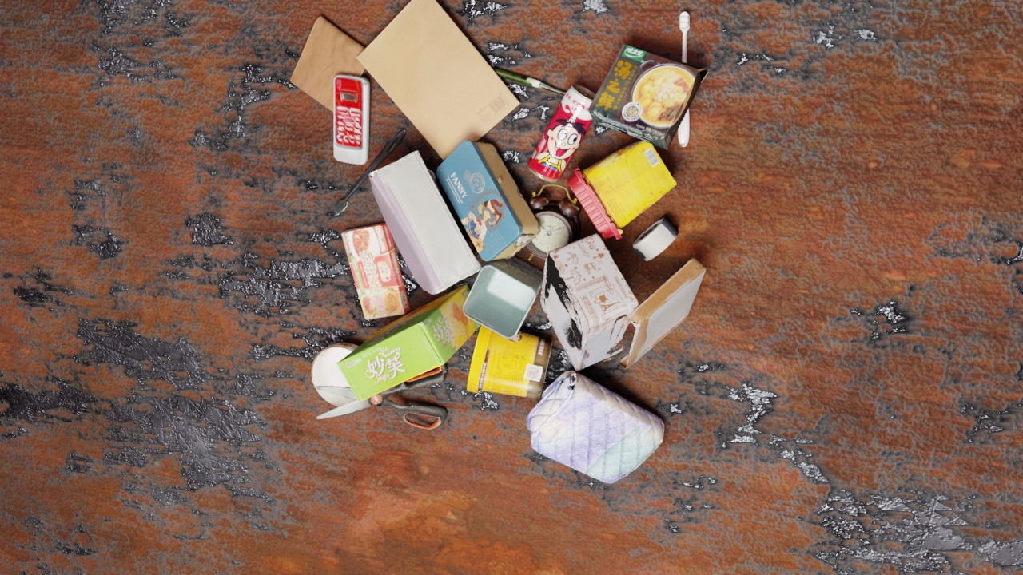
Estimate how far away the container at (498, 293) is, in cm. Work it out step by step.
Opposite edges: (519, 258), (487, 328)
Physical size across the line of sight: about 11.7 cm
Apparent size = sqrt((519 - 487)^2 + (328 - 258)^2) = 77 px
Focal length: about 730 px
Distance from the camera = focal length * physical size / apparent size = 730 * 11.7 / 77 = 110.9 cm
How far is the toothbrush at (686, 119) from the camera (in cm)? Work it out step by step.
Opposite edges: (683, 10), (683, 147)
Physical size across the line of sight: about 18.8 cm
Apparent size = 147 - 10 = 137 px
Distance from the camera = focal length * physical size / apparent size = 730 * 18.8 / 137 = 100.2 cm
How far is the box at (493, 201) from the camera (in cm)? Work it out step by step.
Opposite edges: (455, 148), (515, 254)
Physical size across the line of sight: about 17.9 cm
Apparent size = sqrt((515 - 455)^2 + (254 - 148)^2) = 122 px
Distance from the camera = focal length * physical size / apparent size = 730 * 17.9 / 122 = 107.1 cm
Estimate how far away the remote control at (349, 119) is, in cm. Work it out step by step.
Opposite edges: (351, 75), (351, 164)
Physical size across the line of sight: about 13.8 cm
Apparent size = 164 - 75 = 89 px
Distance from the camera = focal length * physical size / apparent size = 730 * 13.8 / 89 = 113.2 cm
